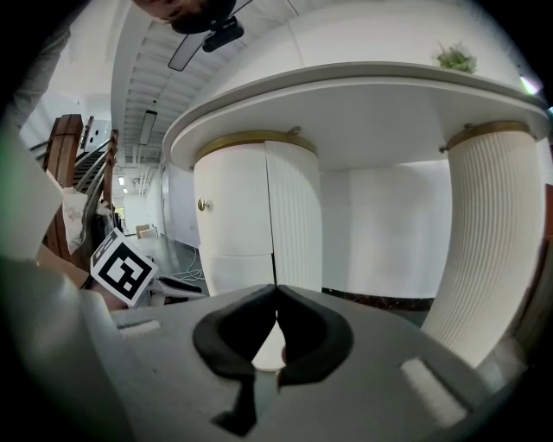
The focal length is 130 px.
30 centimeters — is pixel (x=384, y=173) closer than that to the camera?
Nope
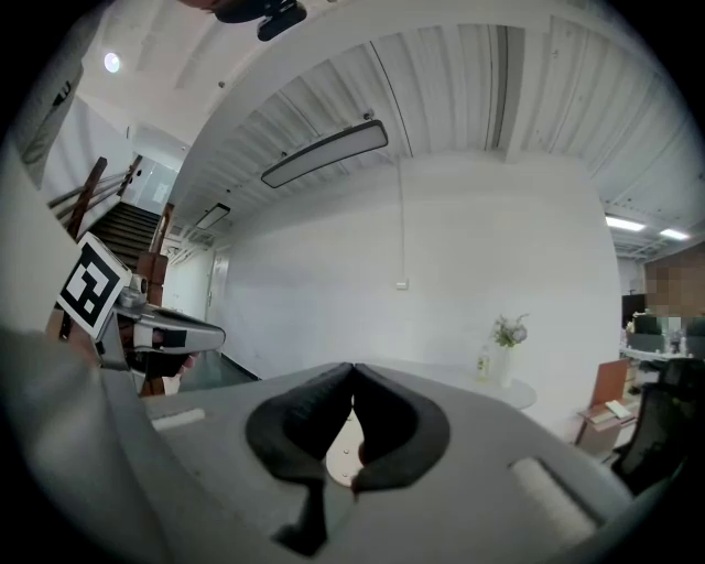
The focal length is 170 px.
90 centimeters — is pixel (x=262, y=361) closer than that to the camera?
Nope
